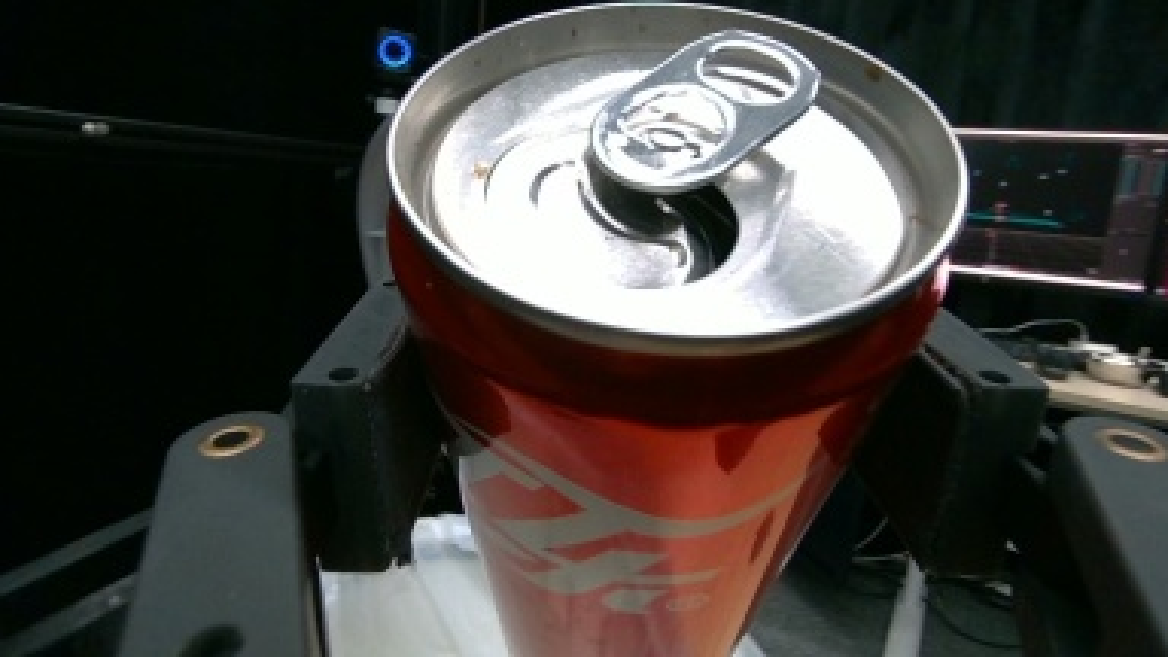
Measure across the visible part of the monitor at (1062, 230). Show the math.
Actual size ≈ 34.7 cm
Opposite edges: (1060, 284), (1067, 132)
Apparent size = √((1067 − 1060)² + (284 − 132)²) = 152 px
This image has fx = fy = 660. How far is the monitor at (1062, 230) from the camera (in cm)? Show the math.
Depth = focal length × actual size ÷ apparent size = 660 × 34.7 ÷ 152 = 150.7 cm
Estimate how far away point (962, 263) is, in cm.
162.6
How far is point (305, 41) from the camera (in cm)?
105.2
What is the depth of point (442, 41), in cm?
128.4
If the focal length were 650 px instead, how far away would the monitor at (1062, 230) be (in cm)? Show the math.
Depth = focal length × actual size ÷ apparent size = 650 × 34.7 ÷ 152 = 148.4 cm
